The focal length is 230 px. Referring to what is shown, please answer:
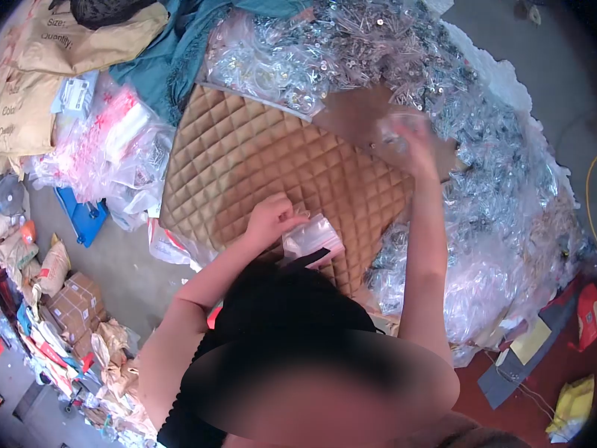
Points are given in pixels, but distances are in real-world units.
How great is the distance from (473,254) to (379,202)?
0.340 m

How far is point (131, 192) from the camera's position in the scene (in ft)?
1.634

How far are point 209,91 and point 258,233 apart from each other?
12.33 inches

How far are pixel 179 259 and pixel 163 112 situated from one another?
2.117 feet

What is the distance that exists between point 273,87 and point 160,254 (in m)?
0.829

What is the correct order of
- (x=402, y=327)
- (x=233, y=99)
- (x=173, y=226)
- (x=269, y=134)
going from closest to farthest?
(x=402, y=327), (x=233, y=99), (x=269, y=134), (x=173, y=226)

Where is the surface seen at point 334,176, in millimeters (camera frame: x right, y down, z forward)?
(93, -123, 578)

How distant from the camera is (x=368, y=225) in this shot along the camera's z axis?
61.8 cm

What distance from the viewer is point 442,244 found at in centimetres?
36.8

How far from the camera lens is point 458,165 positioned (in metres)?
0.562

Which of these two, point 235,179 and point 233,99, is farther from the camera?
point 235,179

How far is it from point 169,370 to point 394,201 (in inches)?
24.36

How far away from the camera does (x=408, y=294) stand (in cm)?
38.3

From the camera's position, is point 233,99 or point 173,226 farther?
point 173,226

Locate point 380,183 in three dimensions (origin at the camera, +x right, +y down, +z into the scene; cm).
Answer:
(22.1, -10.9, 58.2)

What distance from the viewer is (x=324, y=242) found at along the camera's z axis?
0.602 meters

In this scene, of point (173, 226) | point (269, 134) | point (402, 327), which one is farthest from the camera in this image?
point (173, 226)

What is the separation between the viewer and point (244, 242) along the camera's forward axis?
42.6 cm

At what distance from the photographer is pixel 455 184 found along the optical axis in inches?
22.06

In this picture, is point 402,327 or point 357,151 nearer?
point 402,327

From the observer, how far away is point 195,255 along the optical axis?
800 mm

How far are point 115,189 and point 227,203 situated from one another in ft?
1.095

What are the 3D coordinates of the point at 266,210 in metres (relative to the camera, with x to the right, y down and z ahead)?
(-0.058, -0.025, 0.421)
